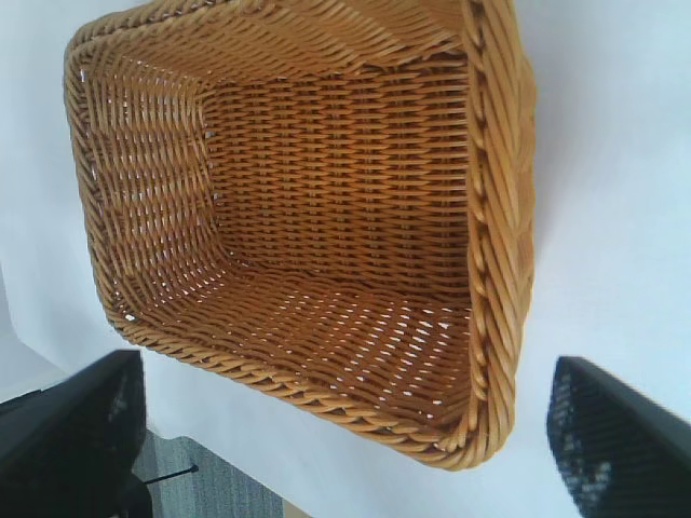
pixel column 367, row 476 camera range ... 37 centimeters
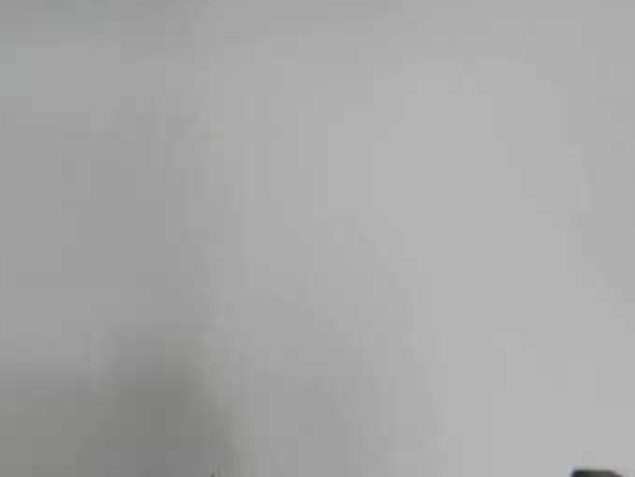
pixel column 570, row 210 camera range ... 30 centimeters
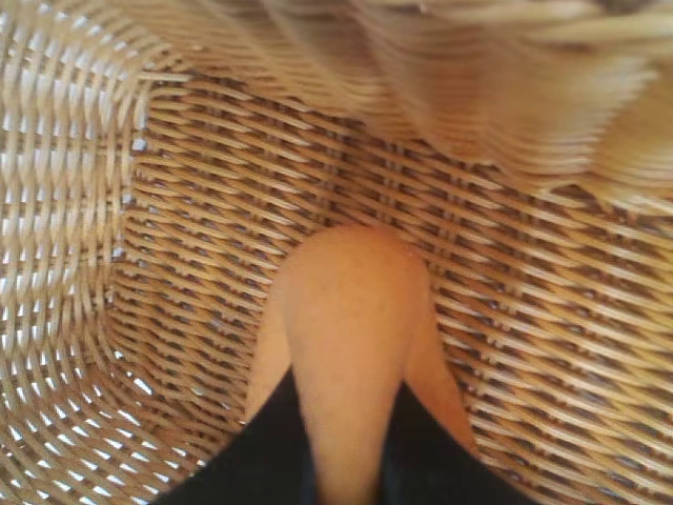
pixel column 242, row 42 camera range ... 14 centimeters
